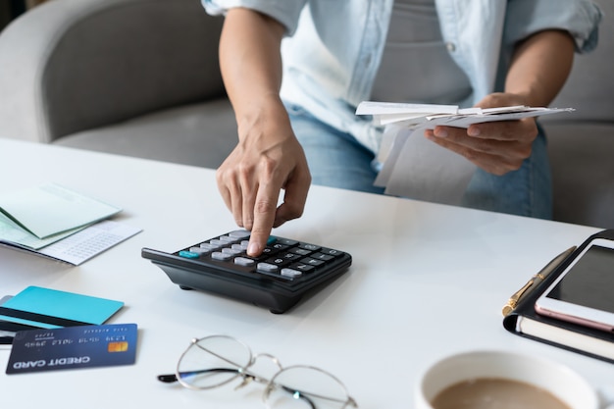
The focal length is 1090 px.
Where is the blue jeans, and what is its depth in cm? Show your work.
Position in the image: (480, 191)
Edges: (303, 148), (550, 193)
Size in pixels = sqrt((550 - 303)^2 + (193 - 148)^2) = 251 px
Real size: about 28.0 cm
Depth = focal length * real size / size in pixels = 1090 * 28.0 / 251 = 121.6 cm
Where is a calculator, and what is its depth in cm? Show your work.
Position in the image: (253, 273)
Edges: (141, 255), (345, 271)
Size in pixels = sqrt((345 - 141)^2 + (271 - 255)^2) = 205 px
Real size: about 15.1 cm
Depth = focal length * real size / size in pixels = 1090 * 15.1 / 205 = 80.3 cm
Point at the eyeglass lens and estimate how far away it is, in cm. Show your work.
Position in the image: (212, 362)
Edges: (177, 375), (249, 350)
Size in pixels = sqrt((249 - 177)^2 + (375 - 350)^2) = 76 px
Real size: about 5.1 cm
Depth = focal length * real size / size in pixels = 1090 * 5.1 / 76 = 73.1 cm
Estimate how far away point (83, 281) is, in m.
0.839
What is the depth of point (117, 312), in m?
0.792
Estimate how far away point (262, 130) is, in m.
0.949
